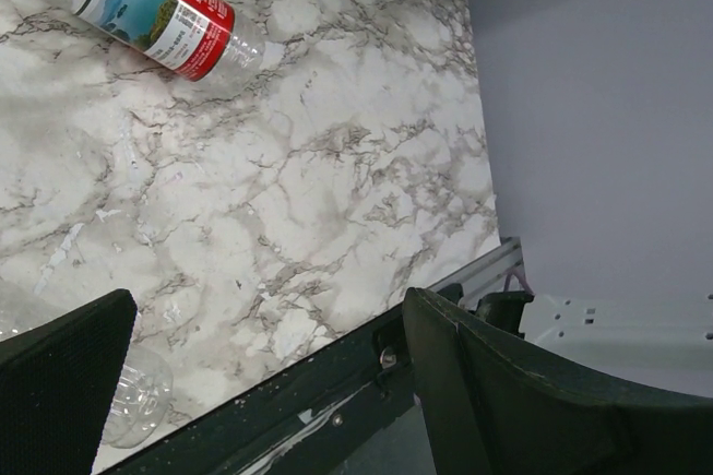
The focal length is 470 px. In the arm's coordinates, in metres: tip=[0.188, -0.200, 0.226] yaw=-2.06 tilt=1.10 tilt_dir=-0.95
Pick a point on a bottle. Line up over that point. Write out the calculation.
Bottle: at (155, 8)
Spot straight below the gripper: (56, 278)
Offset right in the image ≈ 0.039 m
Offset up in the image ≈ 0.175 m
Image right, in the arm's axes = (cos(yaw), sin(yaw)) = (cos(-2.06), sin(-2.06)) = (-0.470, -0.883)
Image up, in the arm's axes = (-sin(yaw), cos(yaw)) = (0.883, -0.470)
Move = offset right × image right + offset up × image up = 0.039 × (-0.470, -0.883) + 0.175 × (0.883, -0.470) = (0.136, -0.117) m
Target = tip + move = (0.188, -0.200) + (0.136, -0.117) = (0.324, -0.317) m
Length of the move = √(0.136² + (-0.117)²) = 0.179 m
Already lined up (within 0.02 m)? 0.179 ≥ 0.02, so no
